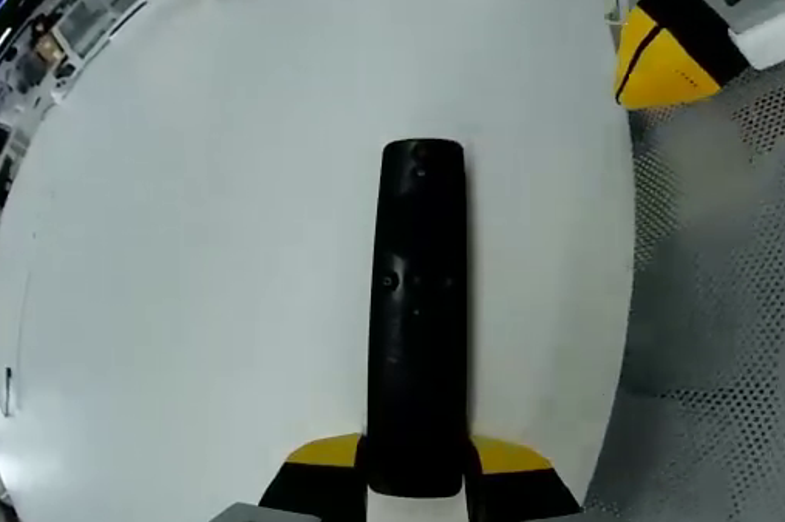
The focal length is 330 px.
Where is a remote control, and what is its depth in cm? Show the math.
Pixel: (419, 317)
Edges: (371, 314), (466, 322)
Size in the image = √((466 − 371)² + (322 − 314)²) = 95 px
Physical size ≈ 3.4 cm
Depth = focal length × physical size ÷ size in the image = 330 × 3.4 ÷ 95 = 11.8 cm
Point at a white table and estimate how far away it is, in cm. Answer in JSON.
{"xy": [190, 230], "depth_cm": 15.0}
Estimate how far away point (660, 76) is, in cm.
7.8
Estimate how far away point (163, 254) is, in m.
0.148
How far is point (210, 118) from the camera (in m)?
0.171
